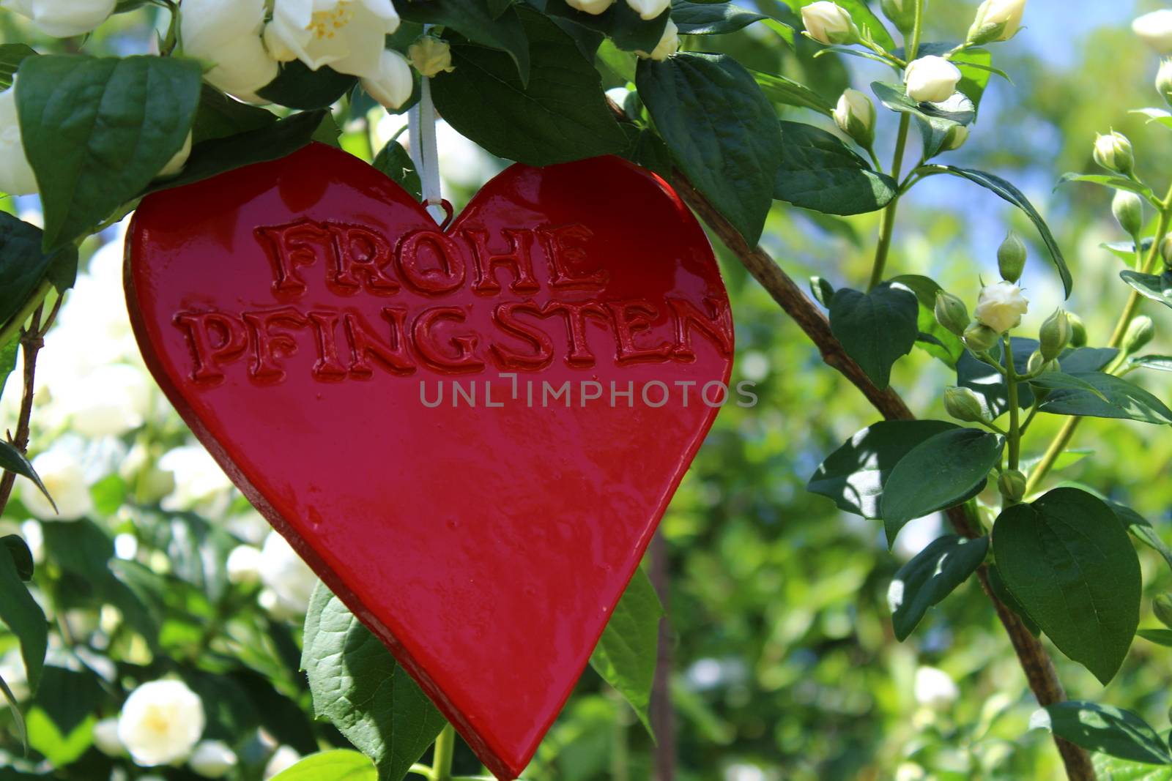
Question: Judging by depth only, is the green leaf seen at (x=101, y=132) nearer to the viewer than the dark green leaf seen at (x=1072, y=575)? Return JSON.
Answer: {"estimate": true}

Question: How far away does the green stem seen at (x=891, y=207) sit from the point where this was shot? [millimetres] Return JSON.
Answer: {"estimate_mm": 431}

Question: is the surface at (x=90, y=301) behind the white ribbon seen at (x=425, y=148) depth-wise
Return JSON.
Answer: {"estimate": true}

